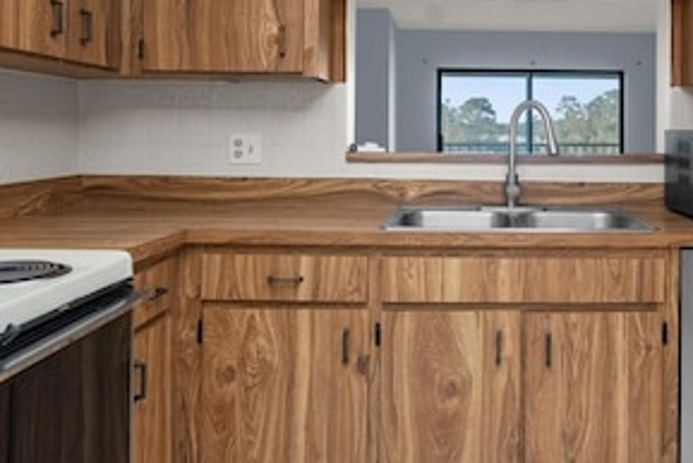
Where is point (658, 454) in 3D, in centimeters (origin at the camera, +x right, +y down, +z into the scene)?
(90, 64, 224)

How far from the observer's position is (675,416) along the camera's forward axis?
7.28 ft

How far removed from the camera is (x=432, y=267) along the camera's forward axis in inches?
89.6

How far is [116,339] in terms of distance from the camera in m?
1.92

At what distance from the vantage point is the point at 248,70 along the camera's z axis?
2658 millimetres

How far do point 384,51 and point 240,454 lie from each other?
1.45m

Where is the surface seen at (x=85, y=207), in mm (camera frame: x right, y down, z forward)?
(-863, -98, 2964)

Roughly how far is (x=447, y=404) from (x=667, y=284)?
716mm

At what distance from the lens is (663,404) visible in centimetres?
222

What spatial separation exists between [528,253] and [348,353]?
58 centimetres

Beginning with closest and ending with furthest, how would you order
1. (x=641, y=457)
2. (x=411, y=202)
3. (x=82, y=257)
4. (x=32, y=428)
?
(x=32, y=428) → (x=82, y=257) → (x=641, y=457) → (x=411, y=202)

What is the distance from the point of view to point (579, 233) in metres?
2.19

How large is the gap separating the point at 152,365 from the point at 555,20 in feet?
5.81

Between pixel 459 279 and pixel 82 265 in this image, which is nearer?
pixel 82 265

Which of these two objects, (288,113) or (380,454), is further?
(288,113)

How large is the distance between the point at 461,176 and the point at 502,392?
0.89 meters

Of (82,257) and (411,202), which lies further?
(411,202)

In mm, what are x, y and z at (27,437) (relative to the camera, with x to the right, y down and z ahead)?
(-540, 352, 1602)

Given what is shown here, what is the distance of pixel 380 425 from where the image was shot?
7.75 ft

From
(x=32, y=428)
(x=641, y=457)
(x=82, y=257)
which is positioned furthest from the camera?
(x=641, y=457)

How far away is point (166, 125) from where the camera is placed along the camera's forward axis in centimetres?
303

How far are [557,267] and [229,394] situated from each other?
994 mm

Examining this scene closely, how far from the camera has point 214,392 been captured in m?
2.43
